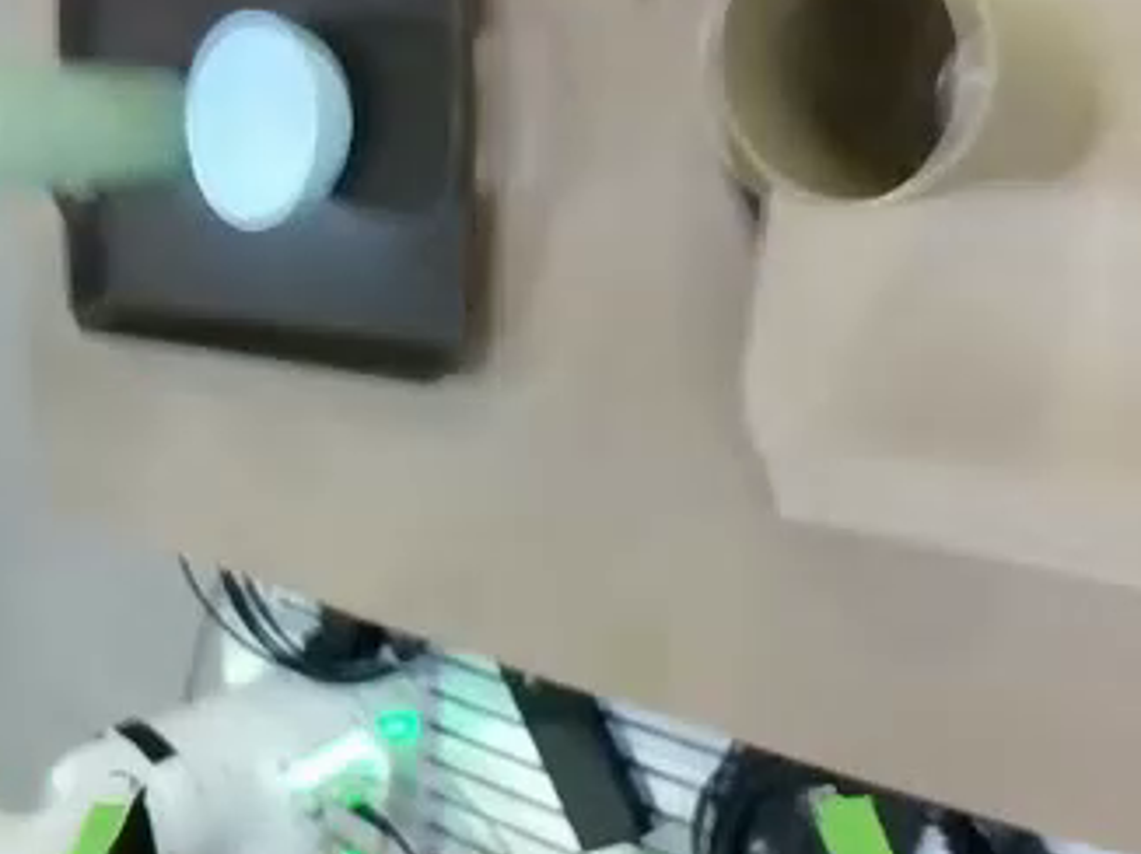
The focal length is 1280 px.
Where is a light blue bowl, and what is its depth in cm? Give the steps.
Location: (271, 99)
Endpoints: (269, 15), (269, 225)
Apparent size = 225 - 15 = 210 px
Actual size: about 11.4 cm
Depth = focal length * actual size / apparent size = 1280 * 11.4 / 210 = 69.5 cm
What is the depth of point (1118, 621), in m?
0.463
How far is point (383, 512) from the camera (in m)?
0.745
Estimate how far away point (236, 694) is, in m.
0.986
